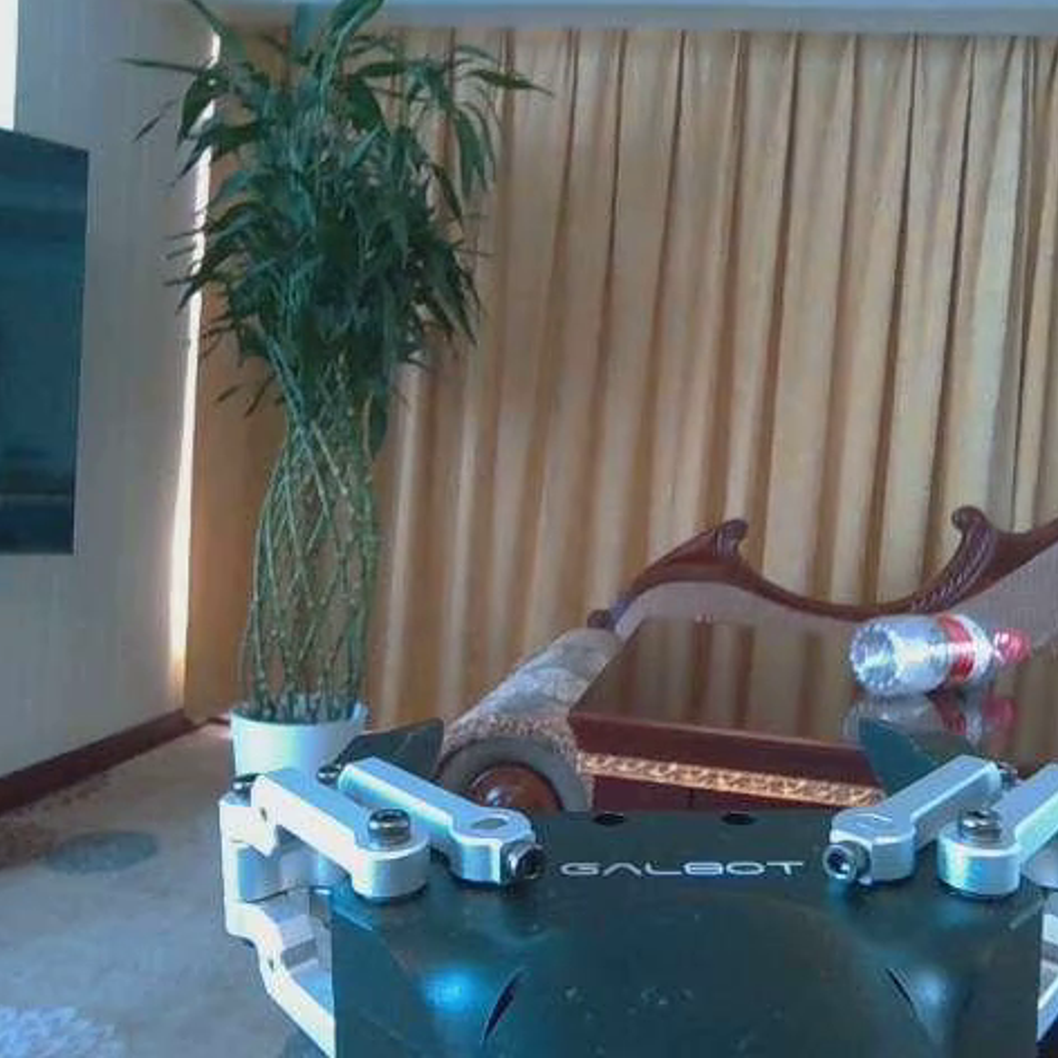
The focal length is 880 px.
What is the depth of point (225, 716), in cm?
289.8
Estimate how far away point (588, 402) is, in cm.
272.7
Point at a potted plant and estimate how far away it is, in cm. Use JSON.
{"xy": [332, 263], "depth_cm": 199.9}
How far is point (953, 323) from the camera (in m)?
2.552
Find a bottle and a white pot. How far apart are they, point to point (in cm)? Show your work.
Bottle: at (902, 655), depth ≈ 70.0 cm
White pot: at (263, 745), depth ≈ 204.9 cm
Difference across the image ≈ 111.9 cm
Depth difference = 204.9 - 70.0 = 134.9 cm
Straight-line distance = sqrt(difference across the image^2 + depth difference^2) = sqrt(111.9^2 + 134.9^2) = 175.3 cm
